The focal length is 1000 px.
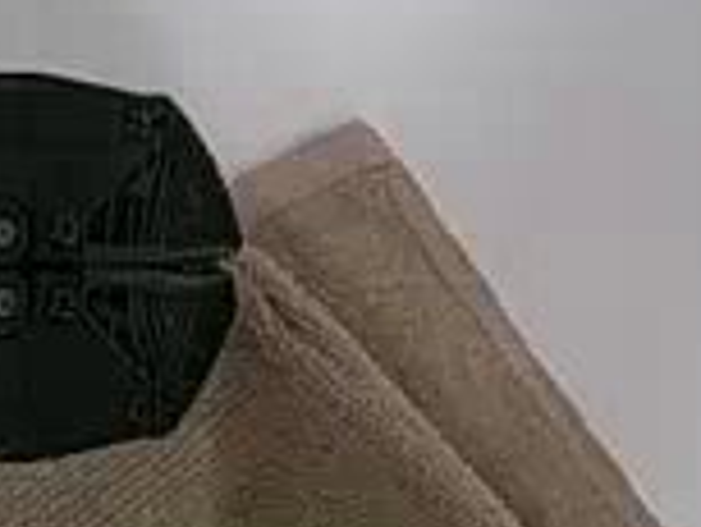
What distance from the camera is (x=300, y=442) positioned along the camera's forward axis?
25.2cm

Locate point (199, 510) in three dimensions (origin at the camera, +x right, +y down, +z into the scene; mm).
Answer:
(-34, 59, 249)

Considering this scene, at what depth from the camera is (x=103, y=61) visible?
0.27 m

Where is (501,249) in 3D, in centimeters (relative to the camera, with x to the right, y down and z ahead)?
(4.4, -0.4, 28.7)

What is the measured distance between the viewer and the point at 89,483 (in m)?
0.24

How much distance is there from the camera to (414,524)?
0.25 meters

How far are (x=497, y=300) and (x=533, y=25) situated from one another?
0.09 meters

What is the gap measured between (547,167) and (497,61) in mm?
36

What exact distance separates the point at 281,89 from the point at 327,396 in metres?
0.09

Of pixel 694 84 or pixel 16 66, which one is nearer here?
pixel 16 66

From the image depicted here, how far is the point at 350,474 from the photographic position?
9.89 inches

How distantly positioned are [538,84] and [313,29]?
7.1 cm

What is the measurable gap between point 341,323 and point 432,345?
2.6 cm

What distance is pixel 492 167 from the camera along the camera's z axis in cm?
29.4

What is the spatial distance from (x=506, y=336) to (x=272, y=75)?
0.10 m

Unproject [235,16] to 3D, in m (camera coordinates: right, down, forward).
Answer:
(-0.029, -0.067, 0.283)

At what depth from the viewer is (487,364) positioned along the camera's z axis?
274 mm

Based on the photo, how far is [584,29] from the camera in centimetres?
31.8

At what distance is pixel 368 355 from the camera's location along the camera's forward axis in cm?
26.1
